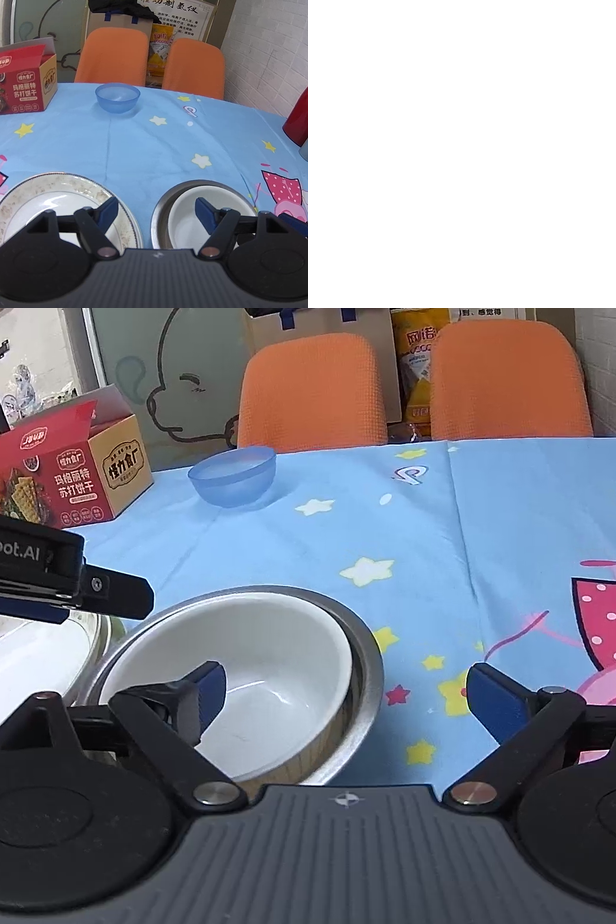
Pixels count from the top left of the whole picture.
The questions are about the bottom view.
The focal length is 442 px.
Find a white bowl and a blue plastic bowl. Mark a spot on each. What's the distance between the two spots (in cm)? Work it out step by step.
White bowl: at (267, 646), depth ≈ 20.4 cm
Blue plastic bowl: at (233, 477), depth ≈ 42.2 cm
Difference across the image ≈ 14.4 cm
Depth difference = 42.2 − 20.4 = 21.8 cm
Distance = √(difference across the image² + depth difference²) = √(14.4² + 21.8²) = 26.1 cm
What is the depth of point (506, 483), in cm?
41.4
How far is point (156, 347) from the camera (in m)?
1.460
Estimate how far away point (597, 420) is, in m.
1.103
